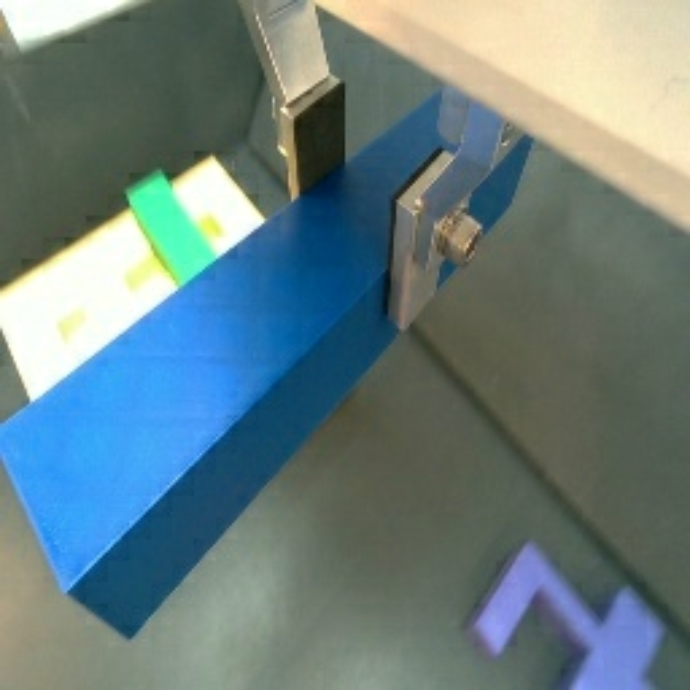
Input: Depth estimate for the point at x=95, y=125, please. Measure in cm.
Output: 42.7cm.
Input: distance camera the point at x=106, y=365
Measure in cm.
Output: 11.8cm.
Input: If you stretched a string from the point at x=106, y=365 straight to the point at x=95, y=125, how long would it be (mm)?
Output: 398mm.
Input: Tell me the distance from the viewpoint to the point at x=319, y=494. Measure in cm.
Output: 36.1cm.
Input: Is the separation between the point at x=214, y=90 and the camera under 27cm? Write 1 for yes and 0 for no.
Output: 0
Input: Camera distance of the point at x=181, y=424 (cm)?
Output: 10.8cm.
